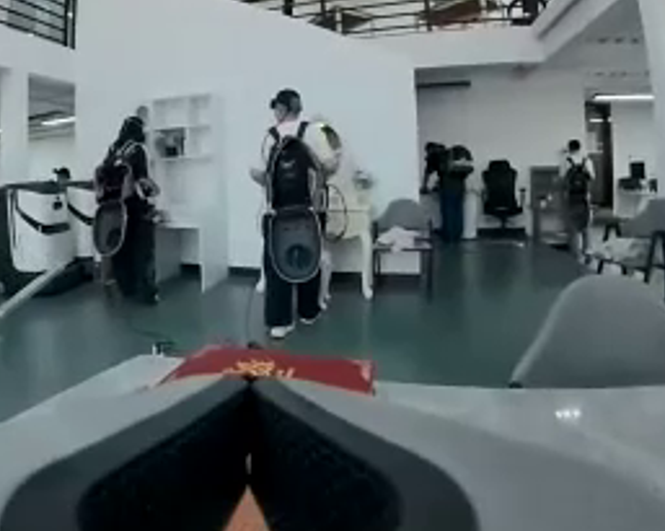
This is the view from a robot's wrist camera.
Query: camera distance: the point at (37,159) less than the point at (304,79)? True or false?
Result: false
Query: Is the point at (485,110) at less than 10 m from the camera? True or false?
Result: true
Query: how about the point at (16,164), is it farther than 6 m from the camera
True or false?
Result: false
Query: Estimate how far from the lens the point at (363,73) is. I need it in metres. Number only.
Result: 3.29
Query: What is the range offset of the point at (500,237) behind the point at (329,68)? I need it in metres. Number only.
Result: 2.36
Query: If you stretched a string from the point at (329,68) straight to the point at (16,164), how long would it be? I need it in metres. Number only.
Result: 3.43
